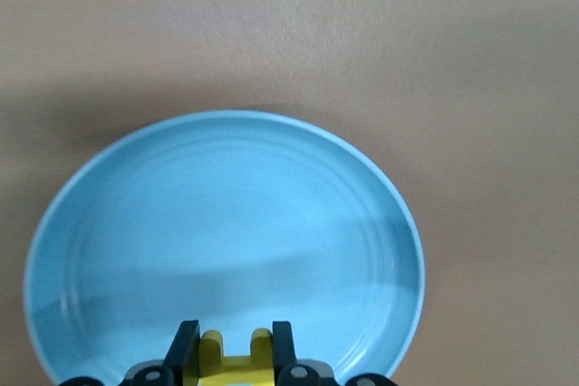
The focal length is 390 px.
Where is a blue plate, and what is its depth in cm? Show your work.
Location: (231, 220)
Opposite edges: (30, 252), (419, 243)
Apparent span = sqrt((419 - 30)^2 + (252 - 243)^2) = 389 px
True span: about 18.4 cm
Distance from the camera = focal length * true span / apparent span = 390 * 18.4 / 389 = 18.4 cm
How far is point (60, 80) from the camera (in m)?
0.17
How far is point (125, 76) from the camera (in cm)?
17.8
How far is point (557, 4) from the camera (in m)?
0.19
